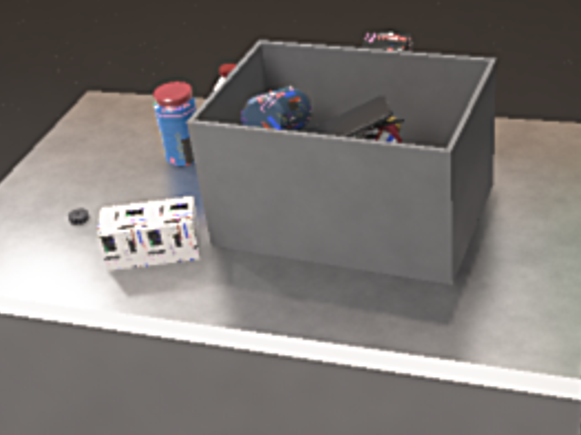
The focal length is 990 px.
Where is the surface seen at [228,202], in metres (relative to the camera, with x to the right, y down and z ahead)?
(-0.092, -0.023, 1.466)

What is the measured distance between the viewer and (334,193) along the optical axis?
54.33 inches

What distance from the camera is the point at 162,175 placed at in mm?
1713

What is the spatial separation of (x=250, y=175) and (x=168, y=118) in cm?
30.9

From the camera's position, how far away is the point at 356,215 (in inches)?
54.64

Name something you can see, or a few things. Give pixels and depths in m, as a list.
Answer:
- box (149, 232): 1.472 m
- phone (356, 120): 1.461 m
- jar (175, 122): 1.673 m

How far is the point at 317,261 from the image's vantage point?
146.8 cm

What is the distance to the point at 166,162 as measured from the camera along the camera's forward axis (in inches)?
68.80

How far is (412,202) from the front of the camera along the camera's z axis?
4.390 ft

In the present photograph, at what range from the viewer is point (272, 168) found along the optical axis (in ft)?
4.582

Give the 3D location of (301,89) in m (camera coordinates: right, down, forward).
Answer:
(0.017, -0.208, 1.613)

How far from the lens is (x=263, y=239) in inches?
58.39

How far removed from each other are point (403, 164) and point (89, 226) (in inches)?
22.43

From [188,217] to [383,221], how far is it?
298mm

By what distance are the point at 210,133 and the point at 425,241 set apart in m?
0.336
